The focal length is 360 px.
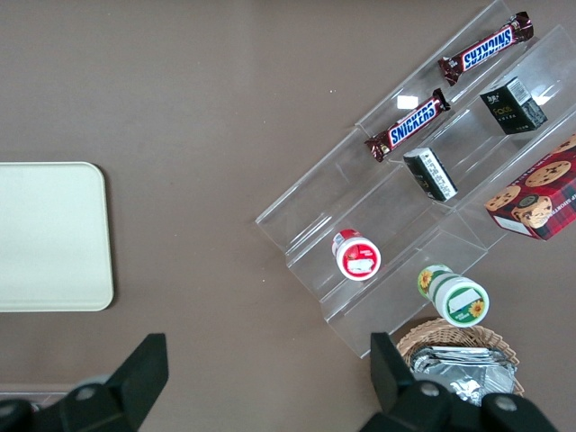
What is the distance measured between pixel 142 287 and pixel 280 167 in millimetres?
316

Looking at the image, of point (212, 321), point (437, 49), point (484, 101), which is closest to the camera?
point (484, 101)

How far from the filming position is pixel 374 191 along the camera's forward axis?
0.585 metres

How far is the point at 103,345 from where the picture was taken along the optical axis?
639 millimetres

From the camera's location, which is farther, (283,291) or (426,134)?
(283,291)

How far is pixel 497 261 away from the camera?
23.91 inches

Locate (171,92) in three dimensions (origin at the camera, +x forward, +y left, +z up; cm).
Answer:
(57.3, 19.5, 19.4)

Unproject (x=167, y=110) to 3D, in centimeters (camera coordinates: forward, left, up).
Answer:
(57.7, 20.2, 16.6)

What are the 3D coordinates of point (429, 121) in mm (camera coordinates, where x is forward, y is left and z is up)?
(514, -195, 131)

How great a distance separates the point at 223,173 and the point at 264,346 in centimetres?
31.4

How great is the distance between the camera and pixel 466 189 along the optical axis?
0.567 metres

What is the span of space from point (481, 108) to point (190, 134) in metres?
0.462

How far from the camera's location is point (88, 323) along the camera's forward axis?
63.3 centimetres

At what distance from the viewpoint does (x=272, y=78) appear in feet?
1.867

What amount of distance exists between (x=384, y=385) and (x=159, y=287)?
22.50 inches

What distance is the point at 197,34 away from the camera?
0.560m

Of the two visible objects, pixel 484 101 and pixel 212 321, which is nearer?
pixel 484 101

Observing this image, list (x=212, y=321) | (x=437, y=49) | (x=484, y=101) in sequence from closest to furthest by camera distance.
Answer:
(x=484, y=101)
(x=437, y=49)
(x=212, y=321)

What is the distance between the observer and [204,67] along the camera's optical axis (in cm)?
56.7

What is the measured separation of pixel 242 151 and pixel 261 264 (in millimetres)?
192

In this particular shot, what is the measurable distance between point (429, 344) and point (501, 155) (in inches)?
13.03

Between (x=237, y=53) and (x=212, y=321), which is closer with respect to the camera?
(x=237, y=53)

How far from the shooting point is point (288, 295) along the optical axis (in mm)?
620
